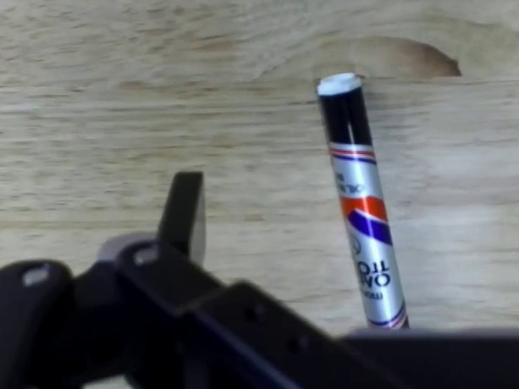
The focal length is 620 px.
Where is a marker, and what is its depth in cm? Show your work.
Location: (365, 212)
Edge pixels: (340, 207), (383, 198)
Size in the image = sqrt((383 - 340)^2 + (207 - 198)^2) = 44 px
True size: about 1.6 cm
Depth = focal length * true size / size in the image = 620 * 1.6 / 44 = 22.5 cm
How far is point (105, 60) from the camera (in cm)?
23.5
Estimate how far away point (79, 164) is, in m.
0.245
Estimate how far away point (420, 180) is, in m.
0.241
